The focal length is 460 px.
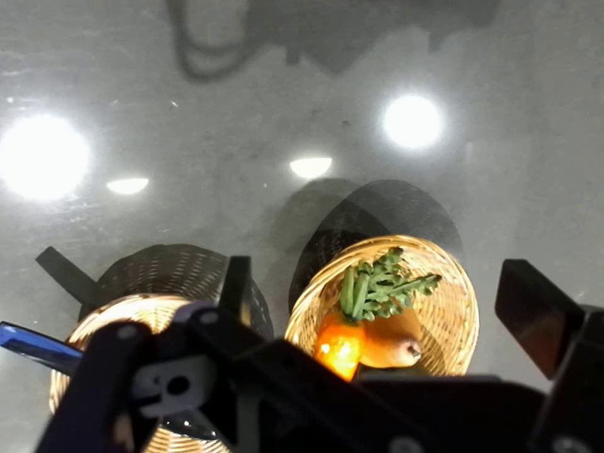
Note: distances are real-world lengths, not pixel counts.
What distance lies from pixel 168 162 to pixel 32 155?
0.090 m

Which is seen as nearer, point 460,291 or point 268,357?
point 268,357

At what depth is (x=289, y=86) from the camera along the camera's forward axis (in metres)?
0.346

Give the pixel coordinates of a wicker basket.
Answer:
[459,314]

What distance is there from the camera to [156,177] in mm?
344

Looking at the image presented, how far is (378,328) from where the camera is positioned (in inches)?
14.20

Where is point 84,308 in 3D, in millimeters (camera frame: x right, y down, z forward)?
(-175, 66, 368)

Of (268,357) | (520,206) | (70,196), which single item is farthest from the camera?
(520,206)

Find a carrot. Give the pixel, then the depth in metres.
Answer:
(339, 343), 0.353 metres

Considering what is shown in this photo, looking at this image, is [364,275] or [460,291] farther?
[460,291]

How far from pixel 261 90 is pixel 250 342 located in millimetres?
270

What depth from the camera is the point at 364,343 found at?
0.355m

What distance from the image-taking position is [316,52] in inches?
13.46

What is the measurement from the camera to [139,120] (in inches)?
12.79

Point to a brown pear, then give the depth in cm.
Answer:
(392, 343), 34.5 cm

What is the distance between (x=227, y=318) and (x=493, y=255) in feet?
1.365

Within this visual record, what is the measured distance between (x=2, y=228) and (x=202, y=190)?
5.67 inches

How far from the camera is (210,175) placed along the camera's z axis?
1.165 ft

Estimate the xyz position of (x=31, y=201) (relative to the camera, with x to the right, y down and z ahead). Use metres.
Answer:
(-0.193, -0.018, 0.326)

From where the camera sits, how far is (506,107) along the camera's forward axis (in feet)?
1.340
